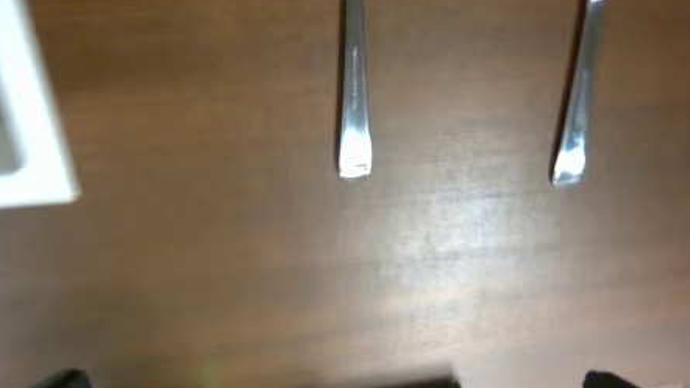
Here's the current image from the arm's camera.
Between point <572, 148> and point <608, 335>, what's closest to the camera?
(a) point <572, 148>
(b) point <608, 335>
a
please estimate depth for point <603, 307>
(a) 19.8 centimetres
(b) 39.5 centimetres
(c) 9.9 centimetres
b
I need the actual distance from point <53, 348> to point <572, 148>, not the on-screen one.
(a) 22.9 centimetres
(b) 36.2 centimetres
b
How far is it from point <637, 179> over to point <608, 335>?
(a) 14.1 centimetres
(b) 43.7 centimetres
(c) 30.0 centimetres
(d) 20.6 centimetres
a
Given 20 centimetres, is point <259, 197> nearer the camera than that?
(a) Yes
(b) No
b
